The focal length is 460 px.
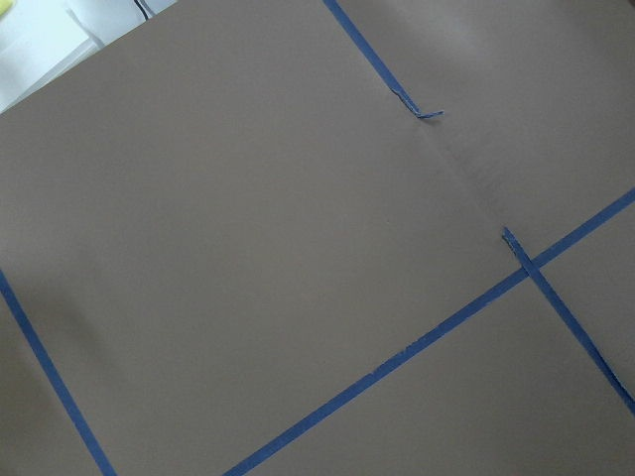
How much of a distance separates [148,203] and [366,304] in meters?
0.218

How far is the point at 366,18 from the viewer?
17.38 inches

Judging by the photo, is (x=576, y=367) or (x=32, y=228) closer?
(x=576, y=367)

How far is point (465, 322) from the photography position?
398 millimetres

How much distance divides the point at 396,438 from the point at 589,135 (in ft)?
1.049

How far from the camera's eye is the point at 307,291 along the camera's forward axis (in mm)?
407

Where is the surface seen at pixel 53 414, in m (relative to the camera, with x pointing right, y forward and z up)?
(-0.230, 0.399, -0.151)

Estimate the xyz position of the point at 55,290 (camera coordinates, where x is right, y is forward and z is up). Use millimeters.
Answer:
(-237, 415, -44)

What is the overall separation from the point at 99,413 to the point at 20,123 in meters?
0.281

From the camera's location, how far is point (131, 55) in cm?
44.4

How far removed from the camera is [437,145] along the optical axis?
421 mm

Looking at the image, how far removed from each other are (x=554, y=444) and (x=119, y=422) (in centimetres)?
36.7

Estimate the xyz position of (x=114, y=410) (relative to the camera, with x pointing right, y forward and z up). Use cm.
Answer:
(-17.6, 39.8, -14.6)

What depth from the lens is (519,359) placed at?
0.393 meters

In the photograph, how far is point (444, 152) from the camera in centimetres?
42.0

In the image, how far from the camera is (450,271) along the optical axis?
0.405m

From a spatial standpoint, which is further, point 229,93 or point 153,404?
point 229,93

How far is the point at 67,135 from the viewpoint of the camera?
43.5cm

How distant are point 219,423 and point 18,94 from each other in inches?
16.87

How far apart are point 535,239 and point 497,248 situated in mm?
34

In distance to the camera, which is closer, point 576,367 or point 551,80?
point 576,367
